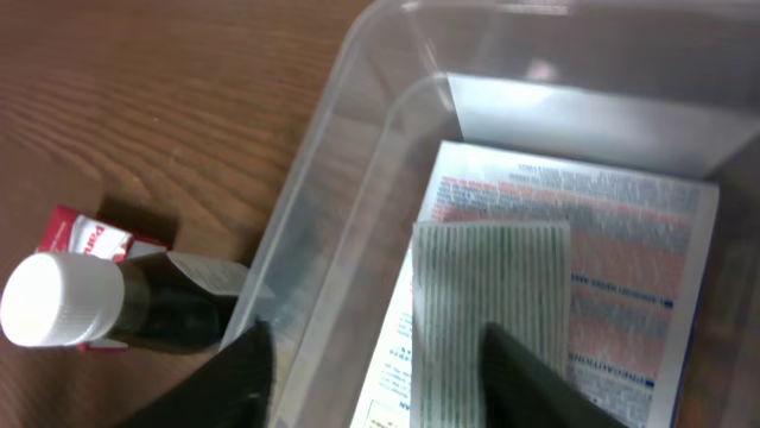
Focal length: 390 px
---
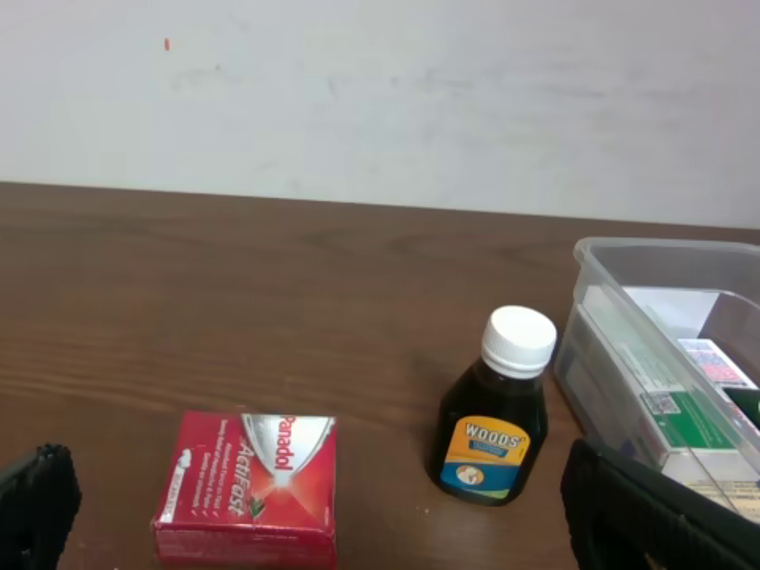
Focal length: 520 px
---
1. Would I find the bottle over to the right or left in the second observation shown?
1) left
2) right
2) right
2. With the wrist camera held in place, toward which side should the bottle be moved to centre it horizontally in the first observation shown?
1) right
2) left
1) right
